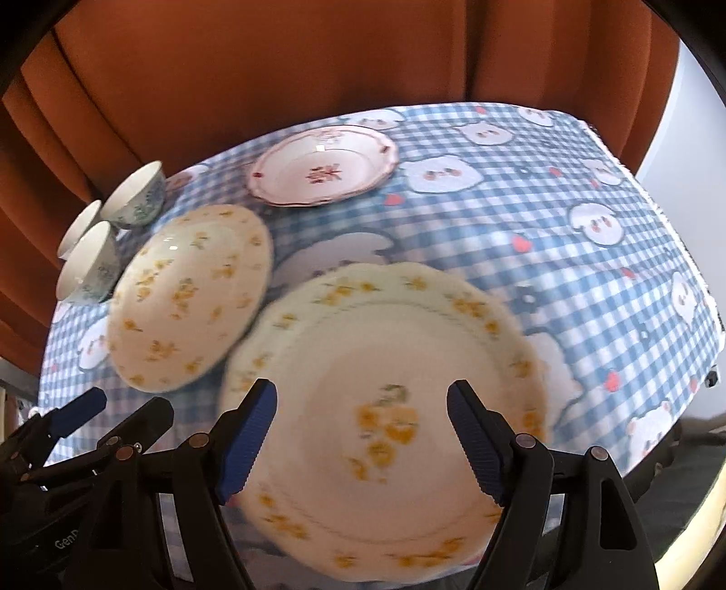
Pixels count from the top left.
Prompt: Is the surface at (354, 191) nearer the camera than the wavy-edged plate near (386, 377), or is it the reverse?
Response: The wavy-edged plate near (386, 377).

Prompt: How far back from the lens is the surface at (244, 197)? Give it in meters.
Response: 0.313 m.

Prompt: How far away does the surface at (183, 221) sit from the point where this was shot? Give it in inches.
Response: 10.1 in.

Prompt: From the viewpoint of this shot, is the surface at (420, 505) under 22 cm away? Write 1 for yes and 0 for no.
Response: 1

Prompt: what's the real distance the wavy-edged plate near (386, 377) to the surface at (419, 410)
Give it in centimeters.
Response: 3.2 cm.

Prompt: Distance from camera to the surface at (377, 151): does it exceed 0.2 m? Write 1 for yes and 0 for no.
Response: 1

